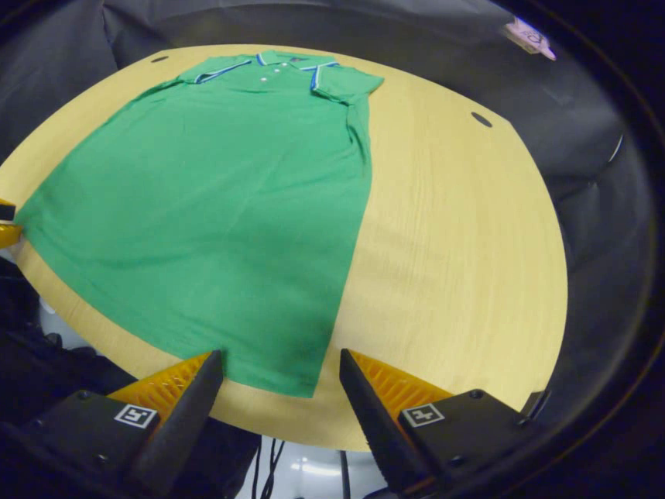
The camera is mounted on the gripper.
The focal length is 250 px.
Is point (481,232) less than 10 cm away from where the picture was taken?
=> no
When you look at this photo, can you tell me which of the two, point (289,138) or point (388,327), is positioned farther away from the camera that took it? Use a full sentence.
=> Of the two, point (289,138) and point (388,327), the farther is point (289,138).
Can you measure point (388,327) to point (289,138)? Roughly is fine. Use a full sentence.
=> The direct distance between point (388,327) and point (289,138) works out to 23 cm.
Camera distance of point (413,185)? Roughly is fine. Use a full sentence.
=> The depth at point (413,185) is 24 cm.
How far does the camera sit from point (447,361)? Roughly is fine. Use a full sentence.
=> The image puts point (447,361) at a depth of 17 cm.
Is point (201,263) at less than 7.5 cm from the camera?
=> no
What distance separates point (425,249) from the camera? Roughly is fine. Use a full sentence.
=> Along the camera's viewing axis, point (425,249) is 21 cm out.
